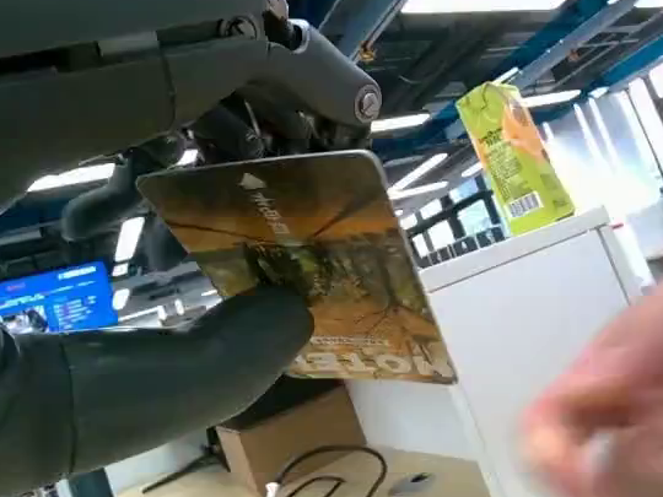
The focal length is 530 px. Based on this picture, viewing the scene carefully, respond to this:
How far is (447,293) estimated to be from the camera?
1.250 feet

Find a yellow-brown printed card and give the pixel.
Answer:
(314,263)

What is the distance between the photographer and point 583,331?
0.41m

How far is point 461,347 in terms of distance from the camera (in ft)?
1.23

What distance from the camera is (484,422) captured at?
0.37 m

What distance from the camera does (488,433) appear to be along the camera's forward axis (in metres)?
0.37

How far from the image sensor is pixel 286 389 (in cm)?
95.6

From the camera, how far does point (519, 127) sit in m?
0.44

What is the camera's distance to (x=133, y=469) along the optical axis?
4.587 ft
